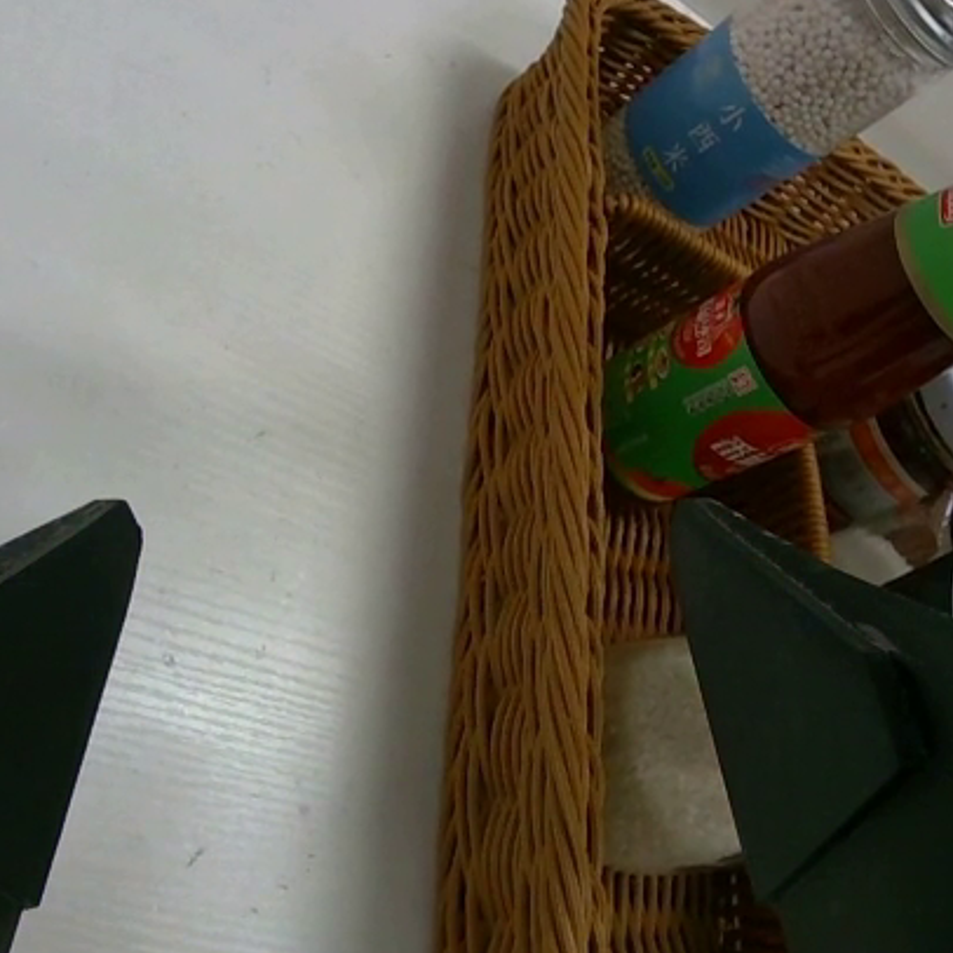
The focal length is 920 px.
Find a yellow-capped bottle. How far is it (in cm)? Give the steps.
Location: (869, 301)
Edge pixels: (878, 217), (947, 366)
Size in pixels = √((947 − 878)² + (366 − 217)²) = 164 px
True size ≈ 4.2 cm
Depth = focal length × true size / size in pixels = 920 × 4.2 / 164 = 23.6 cm
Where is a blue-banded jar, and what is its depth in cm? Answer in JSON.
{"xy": [799, 55], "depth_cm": 28.7}
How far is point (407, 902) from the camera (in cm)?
23.4
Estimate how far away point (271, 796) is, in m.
0.225
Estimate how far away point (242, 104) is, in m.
0.310
